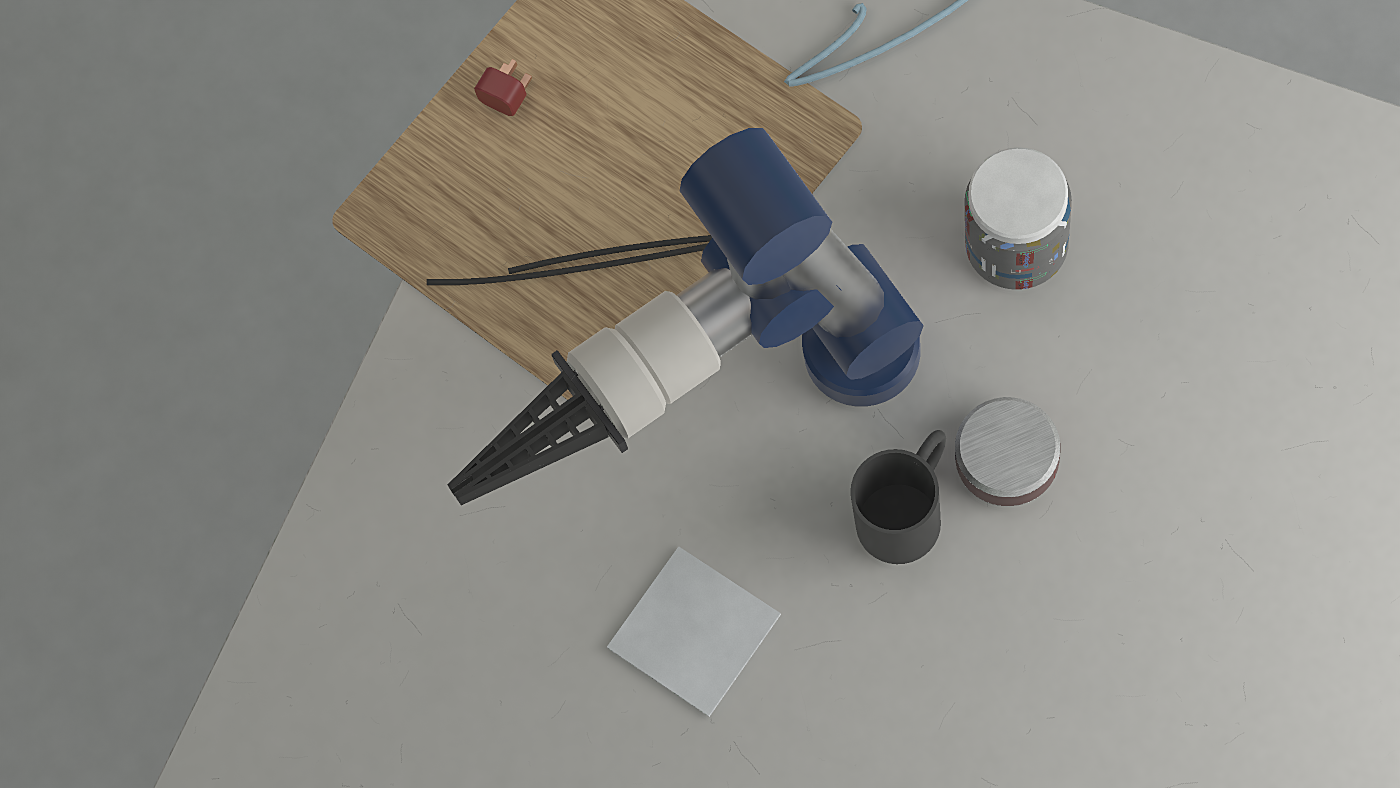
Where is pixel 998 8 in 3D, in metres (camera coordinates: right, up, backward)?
(0.259, 0.335, -2.383)

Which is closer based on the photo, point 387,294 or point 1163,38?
point 1163,38

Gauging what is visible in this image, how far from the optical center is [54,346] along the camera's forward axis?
11.113 feet

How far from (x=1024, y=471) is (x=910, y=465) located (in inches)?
3.75

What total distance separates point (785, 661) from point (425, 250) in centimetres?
47.9

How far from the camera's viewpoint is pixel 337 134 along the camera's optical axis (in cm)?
344.2

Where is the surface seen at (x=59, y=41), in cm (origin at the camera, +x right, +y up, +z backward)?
(-82.3, 45.3, -352.4)

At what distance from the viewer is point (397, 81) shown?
3458 millimetres

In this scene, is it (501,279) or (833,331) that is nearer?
(833,331)

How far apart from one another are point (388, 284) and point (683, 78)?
1.057 meters

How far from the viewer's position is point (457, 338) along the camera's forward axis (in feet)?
7.657

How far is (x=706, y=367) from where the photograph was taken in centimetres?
203.2

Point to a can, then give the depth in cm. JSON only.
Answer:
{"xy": [1007, 451], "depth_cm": 221.7}

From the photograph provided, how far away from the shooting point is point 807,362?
7.420ft

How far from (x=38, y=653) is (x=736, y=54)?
1.339 meters

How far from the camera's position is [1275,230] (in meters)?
2.292

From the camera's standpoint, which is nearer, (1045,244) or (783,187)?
(783,187)

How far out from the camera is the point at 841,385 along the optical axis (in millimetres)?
2249
